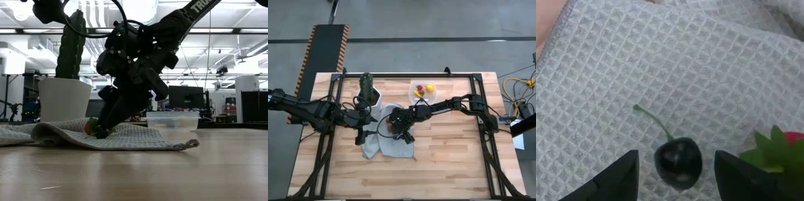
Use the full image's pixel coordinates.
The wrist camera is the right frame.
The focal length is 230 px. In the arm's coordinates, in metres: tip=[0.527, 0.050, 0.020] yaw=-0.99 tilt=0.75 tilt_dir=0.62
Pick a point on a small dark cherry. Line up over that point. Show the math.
Small dark cherry: pixel (677, 162)
Where the gripper would land: (682, 160)
Error right in the image ~ -0.002 m
Error up in the image ~ -0.001 m
Image right, in the arm's axes = (cos(yaw), sin(yaw)) = (cos(-0.99), sin(-0.99)) = (0.549, -0.836)
Image up, in the arm's axes = (-sin(yaw), cos(yaw)) = (0.836, 0.549)
Move = error right * image right + error up * image up = -0.002 * (0.549, -0.836) + (-0.001) * (0.836, 0.549) = (-0.002, 0.001) m
Target = tip + move = (0.527, 0.050) + (-0.002, 0.001) = (0.525, 0.051) m
Length of the move = sqrt((-0.002)**2 + 0.001**2) = 0.002 m
Lined up before moving (within 0.02 m)? 0.002 < 0.02, so yes
